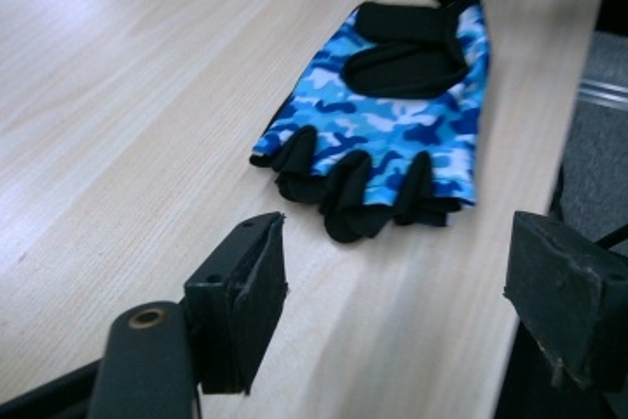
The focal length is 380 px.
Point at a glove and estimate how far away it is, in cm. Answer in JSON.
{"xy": [367, 144], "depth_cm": 15.3}
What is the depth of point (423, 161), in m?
0.14
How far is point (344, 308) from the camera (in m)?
0.14
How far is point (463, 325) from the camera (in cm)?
13.3
